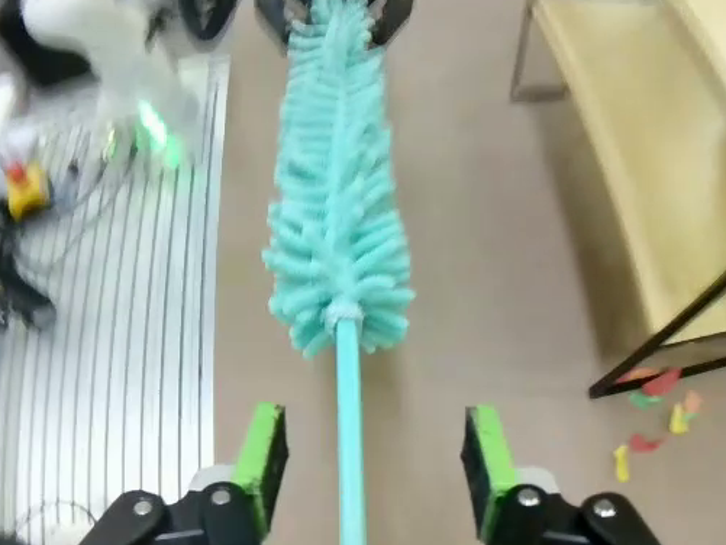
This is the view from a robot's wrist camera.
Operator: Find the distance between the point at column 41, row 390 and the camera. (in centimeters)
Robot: About 70.6 centimeters.
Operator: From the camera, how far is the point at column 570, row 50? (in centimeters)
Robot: About 47.8 centimeters.
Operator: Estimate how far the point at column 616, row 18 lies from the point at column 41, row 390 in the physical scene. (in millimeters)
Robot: About 952 millimeters.
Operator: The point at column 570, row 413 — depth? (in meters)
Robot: About 0.493 meters.
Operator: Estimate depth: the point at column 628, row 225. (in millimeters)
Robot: About 396 millimeters.
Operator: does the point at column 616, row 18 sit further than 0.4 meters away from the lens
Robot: Yes.
